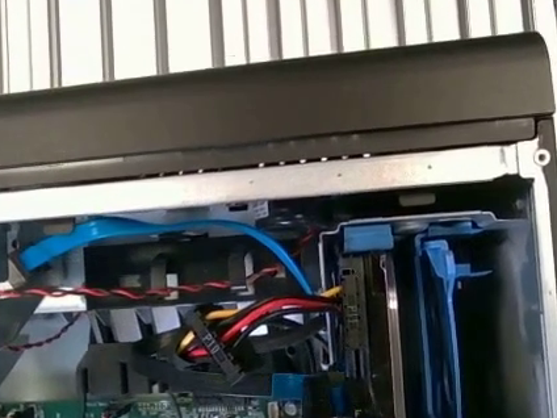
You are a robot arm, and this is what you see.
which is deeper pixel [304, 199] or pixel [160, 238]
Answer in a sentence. Pixel [160, 238] is farther.
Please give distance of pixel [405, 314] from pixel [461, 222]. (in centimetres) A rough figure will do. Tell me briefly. About 4 cm, straight-line.
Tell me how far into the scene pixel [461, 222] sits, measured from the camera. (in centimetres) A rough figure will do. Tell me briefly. Estimated at 19 cm.
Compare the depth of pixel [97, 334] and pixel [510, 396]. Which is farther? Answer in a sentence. I think pixel [97, 334].
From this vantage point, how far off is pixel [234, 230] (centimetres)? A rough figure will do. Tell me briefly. Approximately 23 cm.
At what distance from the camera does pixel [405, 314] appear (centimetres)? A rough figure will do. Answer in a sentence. I'd estimate 21 cm.
